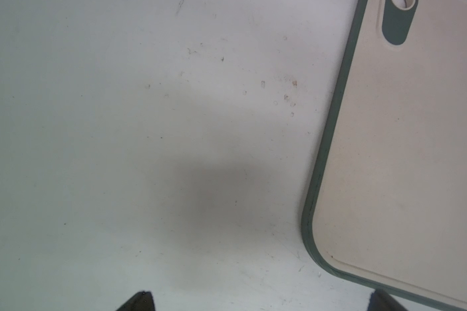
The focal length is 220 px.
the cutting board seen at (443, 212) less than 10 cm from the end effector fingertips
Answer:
No
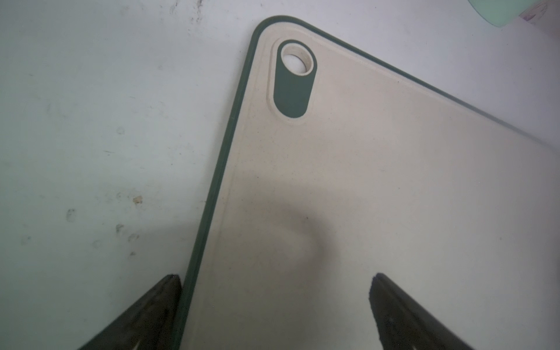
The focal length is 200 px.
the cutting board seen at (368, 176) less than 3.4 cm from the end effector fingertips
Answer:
No
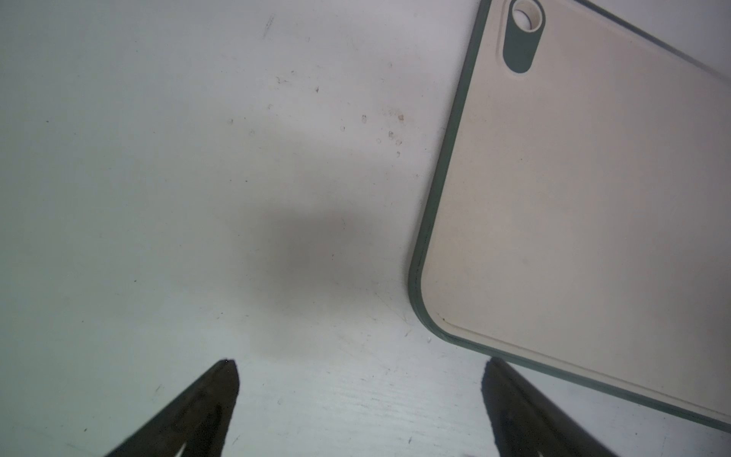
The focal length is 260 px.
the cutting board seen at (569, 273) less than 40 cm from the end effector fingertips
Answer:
Yes
